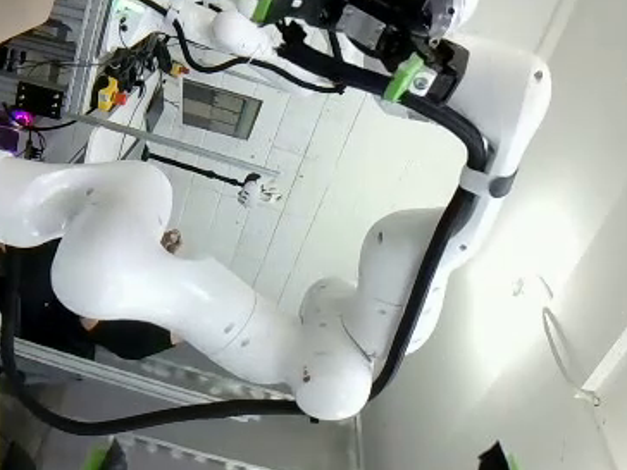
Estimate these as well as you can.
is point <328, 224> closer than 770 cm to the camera Yes.
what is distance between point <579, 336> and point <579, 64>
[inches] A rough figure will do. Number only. 55
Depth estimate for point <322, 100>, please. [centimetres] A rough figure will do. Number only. 334
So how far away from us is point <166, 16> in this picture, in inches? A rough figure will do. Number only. 66
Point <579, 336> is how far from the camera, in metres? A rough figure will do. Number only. 2.19
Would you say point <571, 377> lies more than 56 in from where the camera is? Yes.
